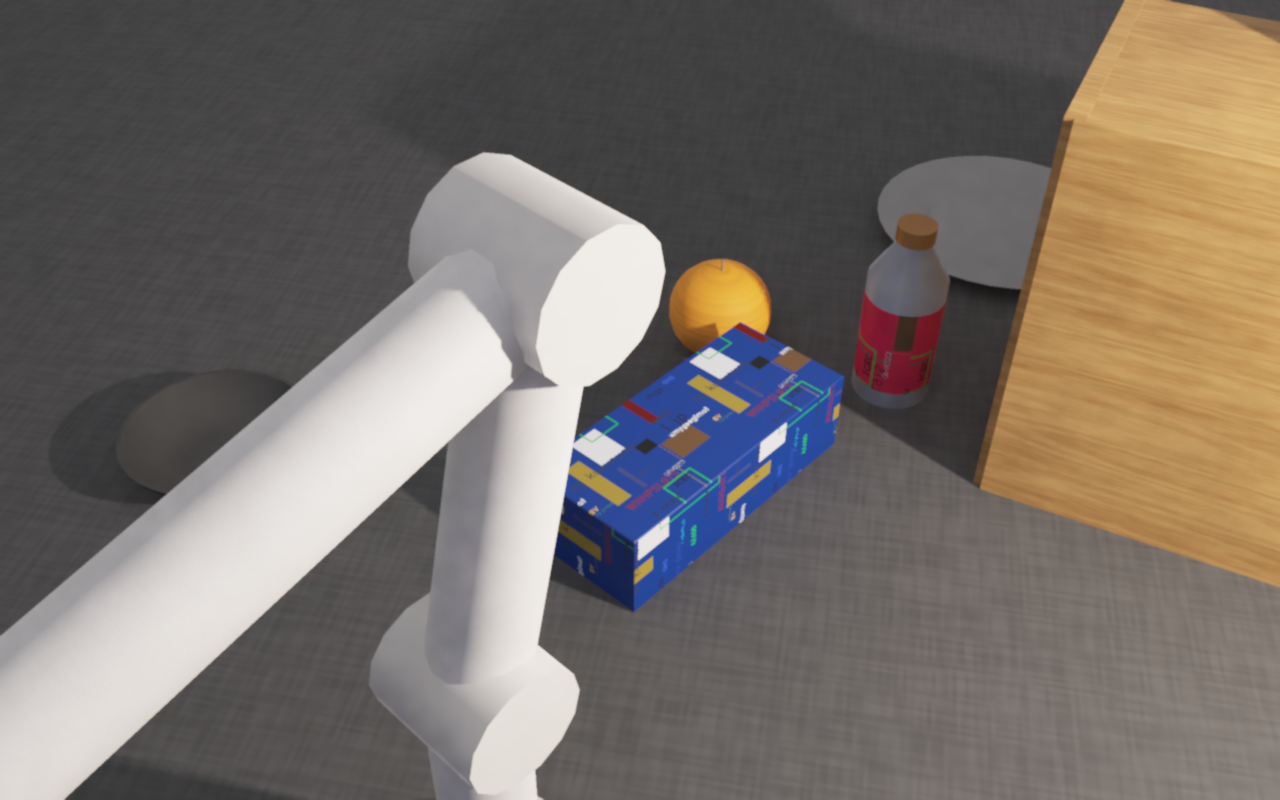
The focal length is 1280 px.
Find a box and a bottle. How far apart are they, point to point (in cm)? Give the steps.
Box: pixel (691, 460), depth: about 87.6 cm
Bottle: pixel (901, 317), depth: about 96.6 cm
Offset across the image: about 19.3 cm
Depth offset = 96.6 - 87.6 = 9.0 cm
Distance = sqrt(offset across the image^2 + depth offset^2) = sqrt(19.3^2 + 9.0^2) = 21.3 cm
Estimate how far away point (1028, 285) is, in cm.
84.0
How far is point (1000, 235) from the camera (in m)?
1.21
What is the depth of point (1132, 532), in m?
0.92
